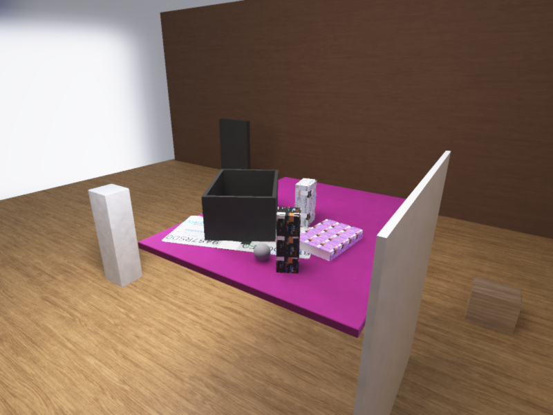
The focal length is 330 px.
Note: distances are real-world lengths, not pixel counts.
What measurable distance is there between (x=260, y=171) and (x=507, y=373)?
1.75 meters

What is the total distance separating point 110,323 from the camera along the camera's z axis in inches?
85.88

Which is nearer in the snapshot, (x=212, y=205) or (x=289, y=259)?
(x=289, y=259)

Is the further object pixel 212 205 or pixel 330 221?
pixel 330 221

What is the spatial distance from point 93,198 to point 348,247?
6.457 ft

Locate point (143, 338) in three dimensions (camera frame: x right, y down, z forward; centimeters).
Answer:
(-82.0, 80.7, 205.8)

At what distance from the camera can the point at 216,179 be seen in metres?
1.36

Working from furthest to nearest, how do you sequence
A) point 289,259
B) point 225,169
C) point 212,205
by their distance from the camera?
point 225,169, point 212,205, point 289,259

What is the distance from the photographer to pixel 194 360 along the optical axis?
1901mm

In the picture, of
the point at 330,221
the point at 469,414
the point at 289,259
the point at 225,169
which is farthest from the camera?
the point at 469,414

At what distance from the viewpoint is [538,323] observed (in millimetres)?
2224

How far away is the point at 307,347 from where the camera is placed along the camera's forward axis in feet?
6.57

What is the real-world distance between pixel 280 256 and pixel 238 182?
0.61 metres

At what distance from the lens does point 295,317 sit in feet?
7.41

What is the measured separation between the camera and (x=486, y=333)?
7.001 feet

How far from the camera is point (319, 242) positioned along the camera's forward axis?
1.15 metres

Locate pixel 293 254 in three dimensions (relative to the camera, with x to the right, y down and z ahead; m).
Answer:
(0.051, 0.140, 1.003)

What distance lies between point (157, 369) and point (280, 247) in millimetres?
1323

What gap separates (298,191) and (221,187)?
36.3cm

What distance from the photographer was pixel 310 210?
134.3 cm

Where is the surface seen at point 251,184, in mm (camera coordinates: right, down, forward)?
(-112, -106, 1526)

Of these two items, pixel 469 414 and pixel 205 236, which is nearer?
pixel 205 236

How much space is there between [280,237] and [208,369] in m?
1.24
